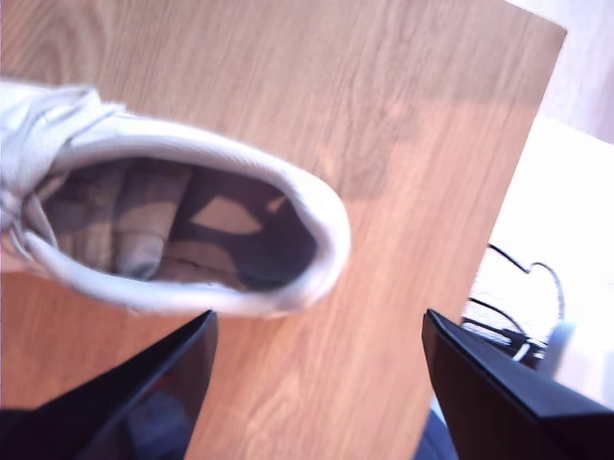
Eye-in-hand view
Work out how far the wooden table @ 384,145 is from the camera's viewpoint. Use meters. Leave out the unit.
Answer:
0.271
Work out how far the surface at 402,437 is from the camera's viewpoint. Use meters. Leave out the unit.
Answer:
0.274
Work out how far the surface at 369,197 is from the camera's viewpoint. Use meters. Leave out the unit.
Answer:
0.271
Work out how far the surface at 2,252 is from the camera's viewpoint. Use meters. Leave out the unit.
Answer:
0.168
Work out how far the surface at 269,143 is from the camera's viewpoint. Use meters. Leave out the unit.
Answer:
0.268
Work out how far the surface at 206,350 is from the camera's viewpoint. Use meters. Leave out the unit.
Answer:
0.118
